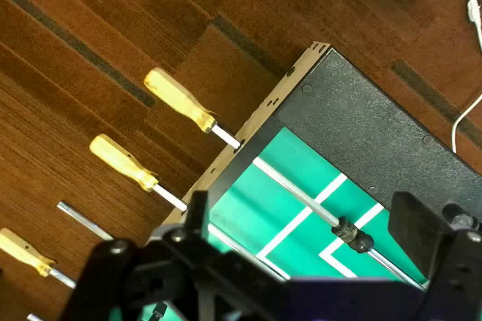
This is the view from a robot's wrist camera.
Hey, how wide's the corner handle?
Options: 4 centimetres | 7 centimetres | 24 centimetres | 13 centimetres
4 centimetres
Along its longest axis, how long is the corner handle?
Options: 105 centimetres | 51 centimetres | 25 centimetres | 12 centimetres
12 centimetres
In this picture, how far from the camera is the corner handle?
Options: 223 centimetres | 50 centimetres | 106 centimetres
50 centimetres
